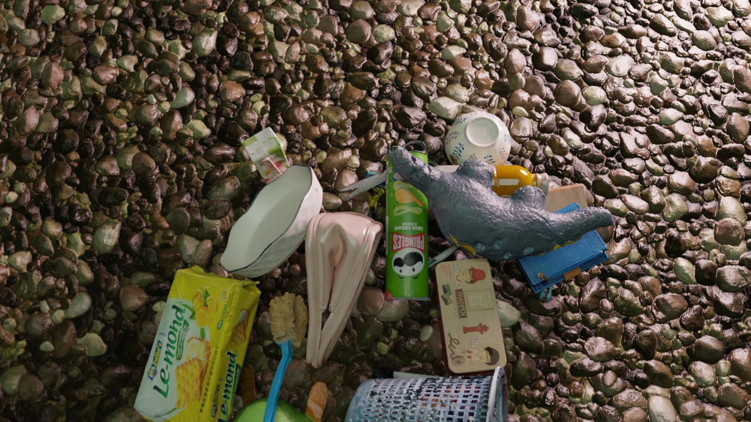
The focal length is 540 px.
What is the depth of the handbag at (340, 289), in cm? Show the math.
Opposite edges: (360, 214), (307, 363)
Physical size parallel to the image plane ≈ 23.2 cm
Size in pixels = √((360 − 307)² + (363 − 214)²) = 158 px
Depth = focal length × physical size ÷ size in pixels = 540 × 23.2 ÷ 158 = 79.3 cm
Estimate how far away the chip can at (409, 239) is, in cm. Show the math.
Opposite edges: (390, 162), (389, 298)
Physical size parallel to the image plane ≈ 21.6 cm
Size in pixels = √((390 − 389)² + (298 − 162)²) = 136 px
Depth = focal length × physical size ÷ size in pixels = 540 × 21.6 ÷ 136 = 85.8 cm
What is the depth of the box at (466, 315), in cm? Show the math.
Opposite edges: (463, 259), (477, 372)
Physical size parallel to the image plane ≈ 17.5 cm
Size in pixels = √((477 − 463)² + (372 − 259)²) = 114 px
Depth = focal length × physical size ÷ size in pixels = 540 × 17.5 ÷ 114 = 82.9 cm
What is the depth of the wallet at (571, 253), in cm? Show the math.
Opposite edges: (520, 268), (596, 230)
Physical size parallel to the image plane ≈ 13.5 cm
Size in pixels = √((596 − 520)² + (268 − 230)²) = 85 px
Depth = focal length × physical size ÷ size in pixels = 540 × 13.5 ÷ 85 = 85.8 cm
